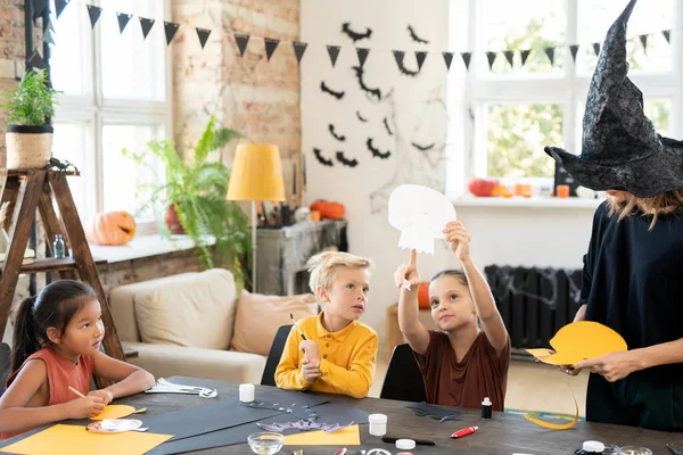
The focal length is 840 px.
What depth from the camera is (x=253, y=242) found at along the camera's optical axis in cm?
508

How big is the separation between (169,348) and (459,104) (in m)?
2.97

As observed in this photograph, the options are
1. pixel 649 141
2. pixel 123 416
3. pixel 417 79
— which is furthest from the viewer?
pixel 417 79

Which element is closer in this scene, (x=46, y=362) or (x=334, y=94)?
(x=46, y=362)

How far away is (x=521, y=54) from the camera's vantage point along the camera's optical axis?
4.93 m

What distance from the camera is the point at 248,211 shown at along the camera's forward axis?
18.0ft

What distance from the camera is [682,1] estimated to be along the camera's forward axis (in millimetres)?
5348

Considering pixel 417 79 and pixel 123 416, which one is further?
pixel 417 79

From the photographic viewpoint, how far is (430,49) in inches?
224

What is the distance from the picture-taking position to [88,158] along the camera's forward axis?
4.59 metres

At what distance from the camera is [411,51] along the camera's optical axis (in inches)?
226

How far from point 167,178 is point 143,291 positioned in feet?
3.49

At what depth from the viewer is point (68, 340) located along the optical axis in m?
2.47

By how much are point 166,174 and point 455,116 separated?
82.7 inches

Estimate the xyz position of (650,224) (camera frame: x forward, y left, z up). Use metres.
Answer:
(2.06, -0.76, 0.01)

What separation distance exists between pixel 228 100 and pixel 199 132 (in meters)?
0.27

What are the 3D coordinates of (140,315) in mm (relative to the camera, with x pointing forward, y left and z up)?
(4008, 960, -421)

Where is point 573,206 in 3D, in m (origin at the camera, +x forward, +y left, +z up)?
(5.43, -1.50, 0.14)

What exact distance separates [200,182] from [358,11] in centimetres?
179

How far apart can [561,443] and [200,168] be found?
3.33m

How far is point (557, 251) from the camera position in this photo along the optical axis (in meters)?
5.61

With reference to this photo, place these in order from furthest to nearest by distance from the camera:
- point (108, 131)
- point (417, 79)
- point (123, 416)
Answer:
point (417, 79) > point (108, 131) > point (123, 416)

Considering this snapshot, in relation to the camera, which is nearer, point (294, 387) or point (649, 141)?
point (649, 141)
